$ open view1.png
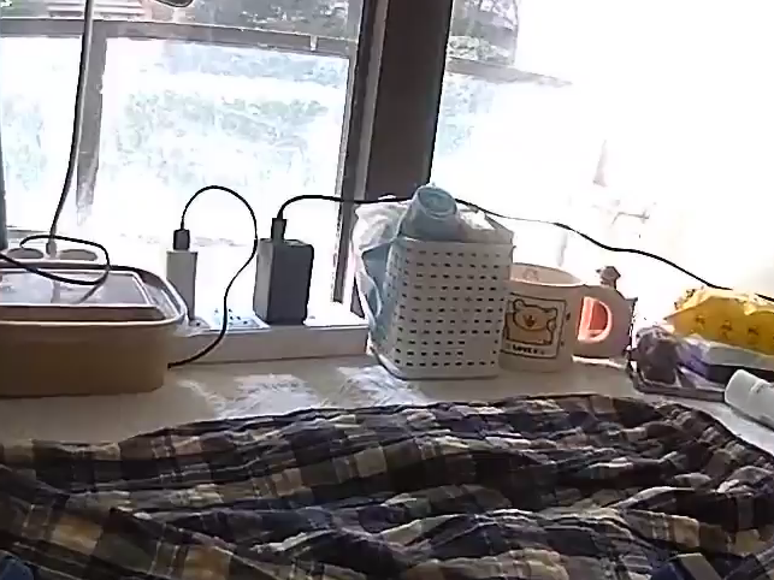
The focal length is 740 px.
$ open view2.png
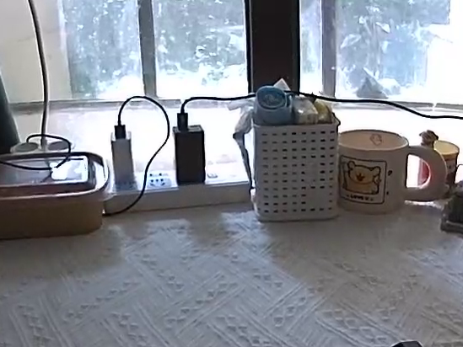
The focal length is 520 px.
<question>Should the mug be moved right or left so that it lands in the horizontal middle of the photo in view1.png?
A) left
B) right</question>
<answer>A) left</answer>
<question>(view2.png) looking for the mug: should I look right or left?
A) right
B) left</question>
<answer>A) right</answer>
